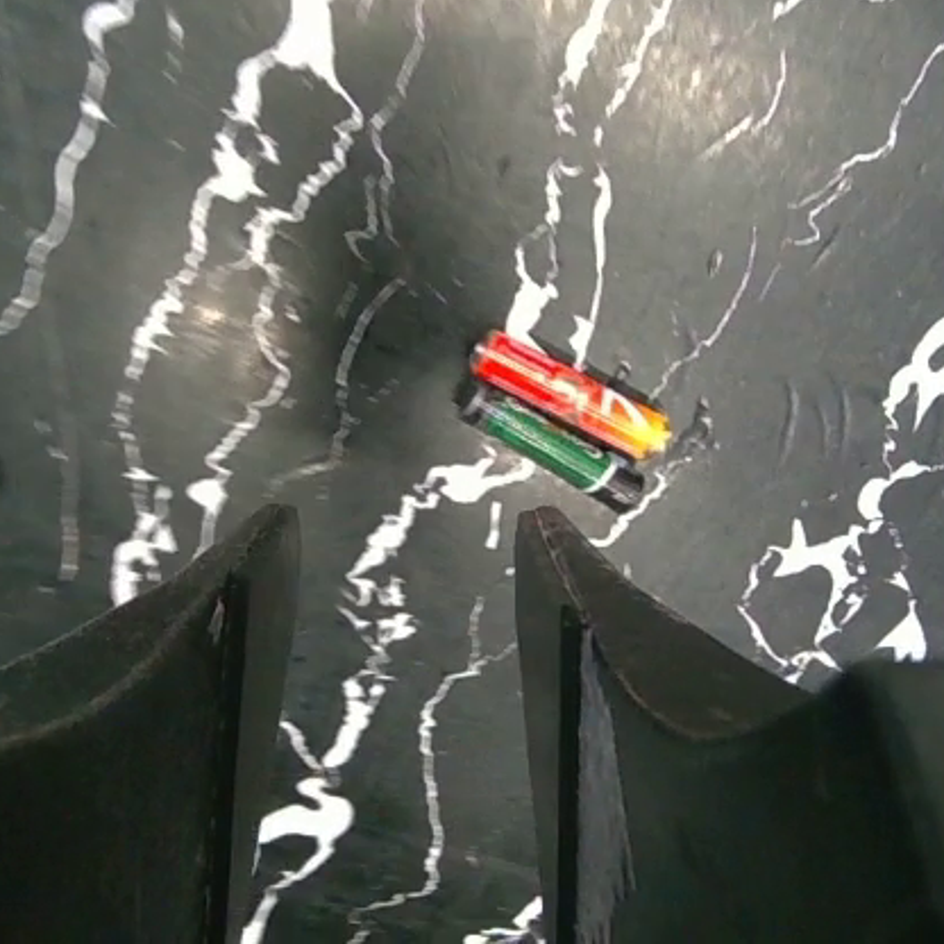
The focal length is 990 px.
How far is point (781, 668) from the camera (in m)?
0.238
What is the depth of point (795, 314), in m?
0.208
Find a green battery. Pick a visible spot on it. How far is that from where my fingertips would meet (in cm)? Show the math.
Where the fingertips would meet: pixel (401, 526), depth ≈ 14.9 cm
Green battery: pixel (495, 411), depth ≈ 20.8 cm
Ahead = object depth - fingertip depth = 20.8 - 14.9 = 5.9 cm
Right of the fingertips ≈ 1.7 cm
Down from the fingertips ≈ -1.7 cm
Distance = sqrt(ahead^2 + right^2 + down^2) = sqrt(5.9^2 + 1.7^2 + (-1.7)^2) = 6.4 cm
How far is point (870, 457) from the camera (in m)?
0.220
